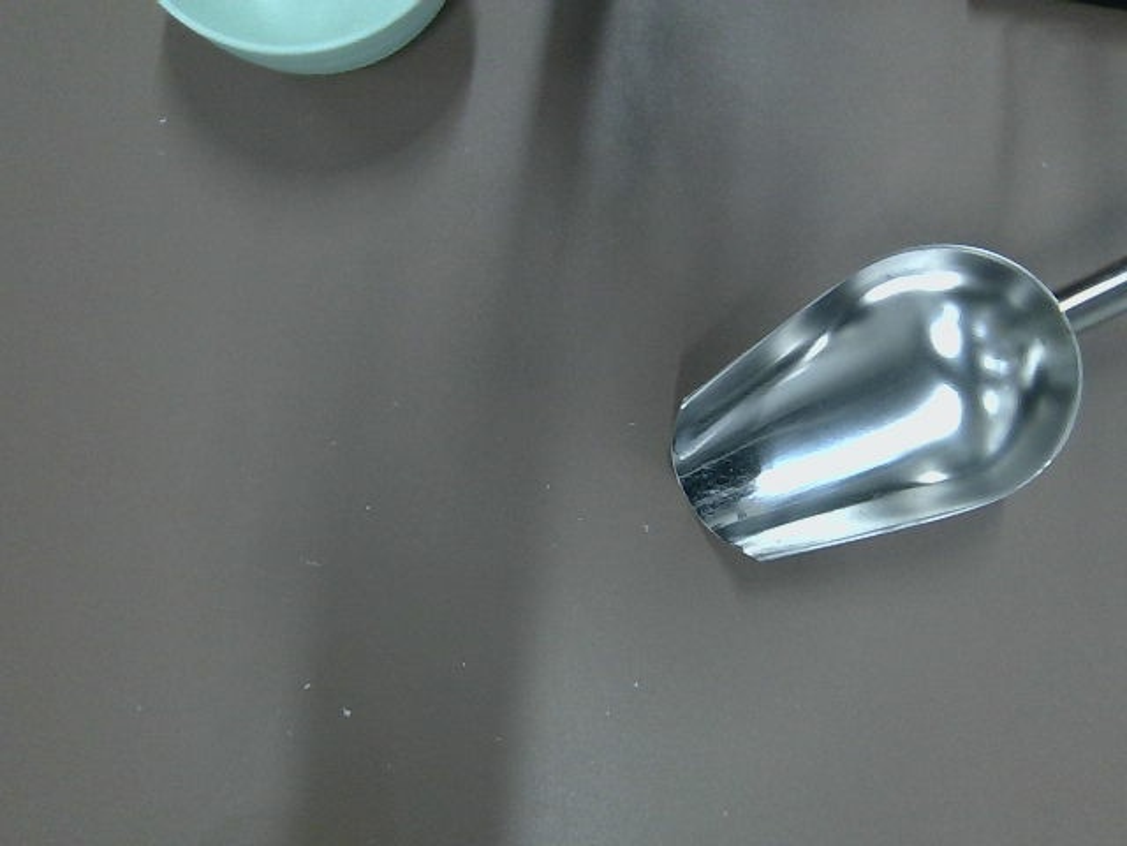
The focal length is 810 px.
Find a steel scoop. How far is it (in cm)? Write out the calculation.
Location: (883, 404)
Edges: (671, 455), (1076, 342)
Span in pixels = sqrt((1076 - 671)^2 + (455 - 342)^2) = 420 px
Actual span: about 15.6 cm
Depth = focal length * actual span / span in pixels = 810 * 15.6 / 420 = 30.1 cm
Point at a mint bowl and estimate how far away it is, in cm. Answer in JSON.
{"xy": [302, 27], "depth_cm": 34.7}
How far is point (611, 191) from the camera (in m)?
0.344
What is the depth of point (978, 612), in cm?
32.9
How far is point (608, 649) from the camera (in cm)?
33.2
